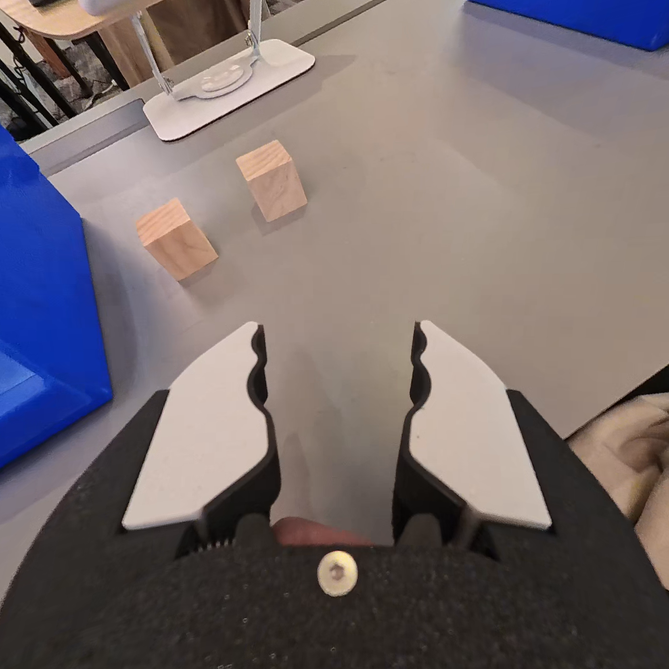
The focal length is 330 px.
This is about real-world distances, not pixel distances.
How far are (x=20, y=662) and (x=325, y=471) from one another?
12.8 cm

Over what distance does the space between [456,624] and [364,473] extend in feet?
0.39

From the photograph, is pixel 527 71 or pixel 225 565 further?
pixel 527 71

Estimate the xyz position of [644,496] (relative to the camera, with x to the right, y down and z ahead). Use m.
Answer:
(0.185, 0.097, 0.185)

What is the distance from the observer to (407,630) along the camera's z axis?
41 millimetres

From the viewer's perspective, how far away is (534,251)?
20.2 centimetres

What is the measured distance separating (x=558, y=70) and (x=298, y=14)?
46.8 cm

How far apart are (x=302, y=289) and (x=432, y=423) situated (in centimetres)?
17.0

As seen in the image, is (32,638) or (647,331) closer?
(32,638)

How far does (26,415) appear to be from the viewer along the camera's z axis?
0.577 feet

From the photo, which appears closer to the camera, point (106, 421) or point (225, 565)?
point (225, 565)

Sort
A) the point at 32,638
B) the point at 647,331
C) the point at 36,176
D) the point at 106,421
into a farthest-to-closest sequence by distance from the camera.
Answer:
the point at 36,176
the point at 106,421
the point at 647,331
the point at 32,638

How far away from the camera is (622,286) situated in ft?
0.57

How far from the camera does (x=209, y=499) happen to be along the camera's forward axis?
0.06m

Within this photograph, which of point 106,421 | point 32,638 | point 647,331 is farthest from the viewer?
point 106,421

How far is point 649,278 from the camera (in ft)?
0.57

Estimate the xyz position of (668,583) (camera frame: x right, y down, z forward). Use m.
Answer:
(0.166, 0.125, 0.152)

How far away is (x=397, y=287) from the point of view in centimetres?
21.3

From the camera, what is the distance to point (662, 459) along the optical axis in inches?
7.45

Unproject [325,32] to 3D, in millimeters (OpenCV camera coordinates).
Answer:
(-13, -433, 491)

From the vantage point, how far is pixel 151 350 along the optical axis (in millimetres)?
236

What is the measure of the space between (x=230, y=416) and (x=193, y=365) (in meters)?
0.03

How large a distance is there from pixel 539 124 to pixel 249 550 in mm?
344
